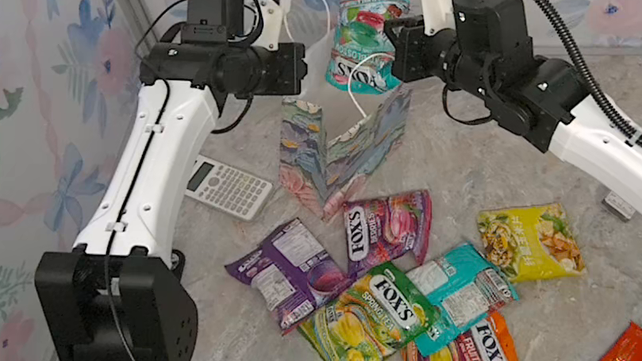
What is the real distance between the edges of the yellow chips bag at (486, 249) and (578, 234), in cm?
15.1
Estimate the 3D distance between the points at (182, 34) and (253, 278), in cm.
41.9
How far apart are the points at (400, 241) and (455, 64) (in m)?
0.38
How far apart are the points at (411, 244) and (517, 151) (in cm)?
29.0
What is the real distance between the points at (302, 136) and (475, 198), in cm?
33.0
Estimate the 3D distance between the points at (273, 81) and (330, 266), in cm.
33.5
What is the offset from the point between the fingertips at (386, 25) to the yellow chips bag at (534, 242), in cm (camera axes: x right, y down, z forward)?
23.0, 31.7, 18.0
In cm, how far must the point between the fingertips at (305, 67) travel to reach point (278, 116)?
7.8
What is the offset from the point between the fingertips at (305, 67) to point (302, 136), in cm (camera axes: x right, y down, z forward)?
-0.7, 9.9, 1.8
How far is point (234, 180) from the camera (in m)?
1.02
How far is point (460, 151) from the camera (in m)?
1.08
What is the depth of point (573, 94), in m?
0.56
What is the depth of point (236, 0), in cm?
66.0
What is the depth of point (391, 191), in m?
1.02
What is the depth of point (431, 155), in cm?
107.1
